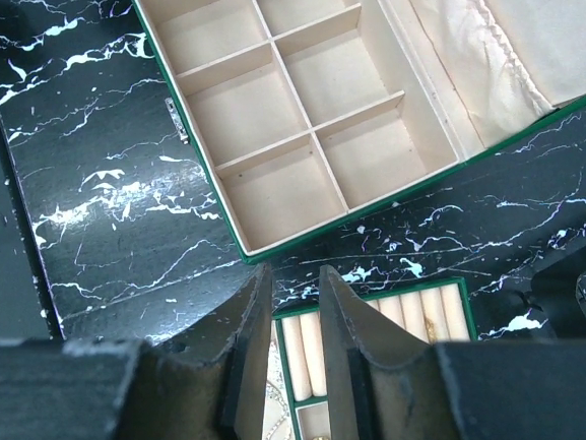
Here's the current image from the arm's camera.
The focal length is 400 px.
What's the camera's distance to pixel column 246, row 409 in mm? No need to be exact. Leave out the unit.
85
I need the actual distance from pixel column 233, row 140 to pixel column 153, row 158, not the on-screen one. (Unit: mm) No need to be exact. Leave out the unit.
69
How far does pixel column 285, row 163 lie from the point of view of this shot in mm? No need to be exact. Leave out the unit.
332
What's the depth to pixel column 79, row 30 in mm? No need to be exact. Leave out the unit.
350
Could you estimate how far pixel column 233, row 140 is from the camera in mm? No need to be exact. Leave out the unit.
334
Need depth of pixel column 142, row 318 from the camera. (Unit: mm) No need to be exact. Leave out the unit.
322
